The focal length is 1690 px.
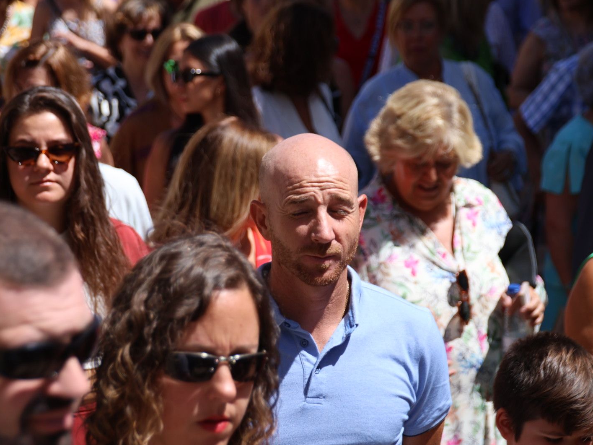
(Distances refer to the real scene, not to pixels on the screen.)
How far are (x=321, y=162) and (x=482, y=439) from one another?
190 centimetres

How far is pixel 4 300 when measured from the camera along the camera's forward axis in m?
2.50

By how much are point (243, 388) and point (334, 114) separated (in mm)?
7572

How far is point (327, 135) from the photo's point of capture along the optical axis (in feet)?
33.3

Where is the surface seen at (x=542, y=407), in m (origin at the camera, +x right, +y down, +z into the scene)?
(0.78, 0.59, 5.37)

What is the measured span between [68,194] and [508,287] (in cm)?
184

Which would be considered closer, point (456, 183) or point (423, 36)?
point (456, 183)

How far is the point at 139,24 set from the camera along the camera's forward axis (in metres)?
12.1

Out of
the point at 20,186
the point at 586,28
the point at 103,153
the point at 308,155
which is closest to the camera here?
the point at 308,155

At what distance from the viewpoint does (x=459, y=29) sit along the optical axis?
1140cm

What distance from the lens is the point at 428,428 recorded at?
17.8ft

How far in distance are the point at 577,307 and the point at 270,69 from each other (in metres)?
4.25

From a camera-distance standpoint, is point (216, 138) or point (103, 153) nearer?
point (216, 138)

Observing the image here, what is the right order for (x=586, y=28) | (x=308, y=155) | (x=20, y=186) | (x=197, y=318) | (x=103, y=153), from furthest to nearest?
(x=586, y=28) → (x=103, y=153) → (x=20, y=186) → (x=308, y=155) → (x=197, y=318)

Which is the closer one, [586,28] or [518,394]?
[518,394]

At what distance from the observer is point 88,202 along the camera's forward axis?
22.3ft

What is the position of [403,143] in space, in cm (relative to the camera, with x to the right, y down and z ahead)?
(46, -33, 716)

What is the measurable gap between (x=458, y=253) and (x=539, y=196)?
526 centimetres

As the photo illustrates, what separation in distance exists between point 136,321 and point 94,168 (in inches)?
123

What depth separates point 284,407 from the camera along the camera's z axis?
4.98 m

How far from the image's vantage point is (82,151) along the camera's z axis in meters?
6.90

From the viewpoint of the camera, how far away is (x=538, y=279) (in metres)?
7.42

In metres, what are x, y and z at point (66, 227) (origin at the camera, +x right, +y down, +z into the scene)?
(-0.94, 0.02, 6.86)
